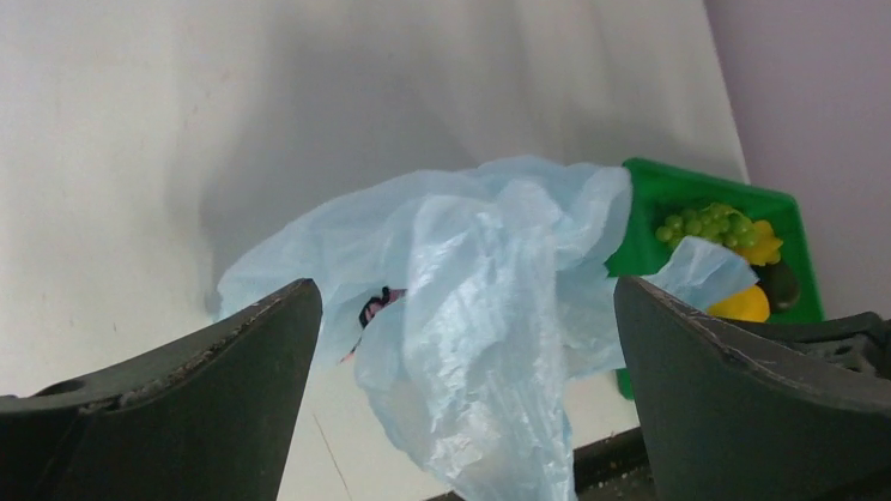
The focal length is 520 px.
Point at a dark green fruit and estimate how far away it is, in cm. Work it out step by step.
Position in the image: (779, 281)
Edges: (769, 265), (790, 308)
Apparent size = sqrt((790 - 769)^2 + (308 - 265)^2) = 48 px
True size: about 5.8 cm
Distance from the camera = focal length * true size / apparent size = 520 * 5.8 / 48 = 62.8 cm
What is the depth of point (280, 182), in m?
0.360
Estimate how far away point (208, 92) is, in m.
0.346
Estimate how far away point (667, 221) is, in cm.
59.1
